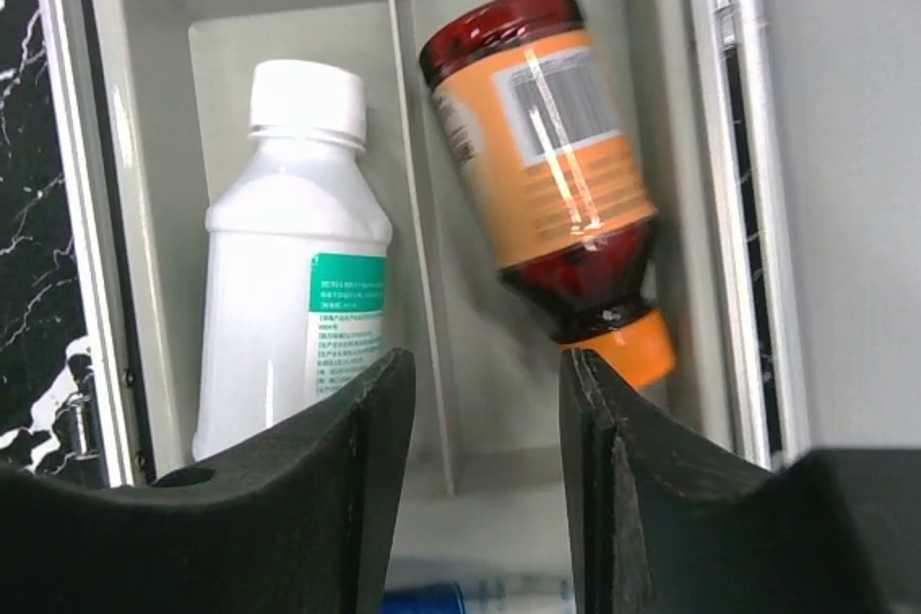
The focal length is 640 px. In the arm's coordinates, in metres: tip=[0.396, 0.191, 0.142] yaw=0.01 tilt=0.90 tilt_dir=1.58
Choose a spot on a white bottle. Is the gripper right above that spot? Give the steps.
White bottle: at (301, 233)
Spot straight below the gripper: (489, 347)
Gap right in the image ≈ -0.044 m
Gap up in the image ≈ 0.029 m
Image right, in the arm's axes = (cos(yaw), sin(yaw)) = (cos(0.01), sin(0.01)) = (1.000, 0.010)
Image up, in the arm's axes = (-sin(yaw), cos(yaw)) = (-0.010, 1.000)
Move = gap right * image right + gap up * image up = -0.044 * (1.000, 0.010) + 0.029 * (-0.010, 1.000) = (-0.044, 0.029) m
New position = tip + move = (0.396, 0.191) + (-0.044, 0.029) = (0.352, 0.220) m
Distance to move = sqrt((-0.044)^2 + 0.029^2) = 0.053 m
Lined up (within 0.02 m)? 0.053 >= 0.02, so no
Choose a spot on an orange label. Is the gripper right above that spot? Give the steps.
Orange label: at (528, 114)
Spot straight below the gripper: (489, 347)
Gap right in the image ≈ 0.010 m
Gap up in the image ≈ 0.056 m
Image right, in the arm's axes = (cos(yaw), sin(yaw)) = (cos(0.01), sin(0.01)) = (1.000, 0.010)
Image up, in the arm's axes = (-sin(yaw), cos(yaw)) = (-0.010, 1.000)
Move = gap right * image right + gap up * image up = 0.010 * (1.000, 0.010) + 0.056 * (-0.010, 1.000) = (0.009, 0.056) m
New position = tip + move = (0.396, 0.191) + (0.009, 0.056) = (0.405, 0.247) m
Distance to move = sqrt(0.009^2 + 0.056^2) = 0.057 m
Lined up (within 0.02 m)? 0.057 >= 0.02, so no
